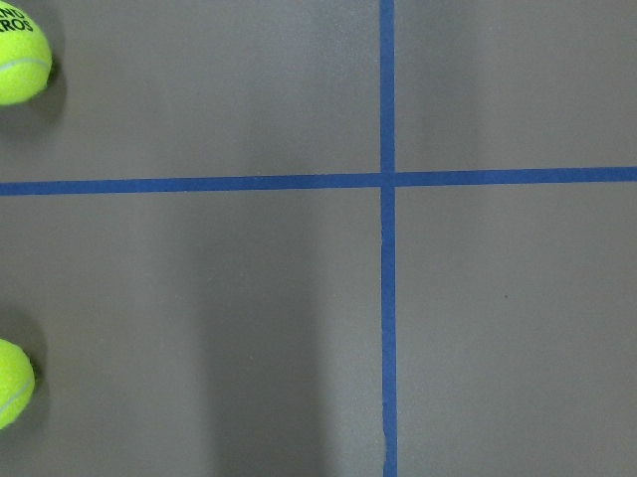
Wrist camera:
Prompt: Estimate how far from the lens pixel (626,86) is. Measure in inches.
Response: about 12.3 in

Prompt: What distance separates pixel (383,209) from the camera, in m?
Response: about 0.329 m

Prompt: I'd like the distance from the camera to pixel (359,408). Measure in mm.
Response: about 334 mm

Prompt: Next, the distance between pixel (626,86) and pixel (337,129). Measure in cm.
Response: about 19.9 cm

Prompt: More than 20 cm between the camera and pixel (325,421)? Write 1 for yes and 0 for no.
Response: 1

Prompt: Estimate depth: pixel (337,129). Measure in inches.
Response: about 13.0 in

